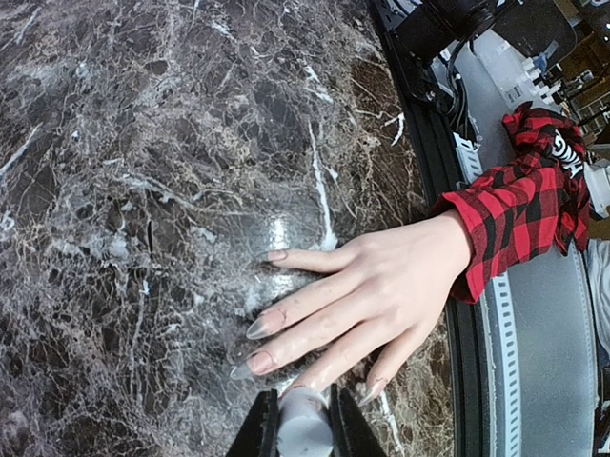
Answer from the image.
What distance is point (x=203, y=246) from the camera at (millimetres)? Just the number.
180
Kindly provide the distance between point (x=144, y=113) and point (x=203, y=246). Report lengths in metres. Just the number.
0.096
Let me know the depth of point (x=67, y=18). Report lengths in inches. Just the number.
7.0
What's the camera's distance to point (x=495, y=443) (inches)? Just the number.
9.2
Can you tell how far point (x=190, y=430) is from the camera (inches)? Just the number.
5.6
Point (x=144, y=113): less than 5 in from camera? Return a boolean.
false
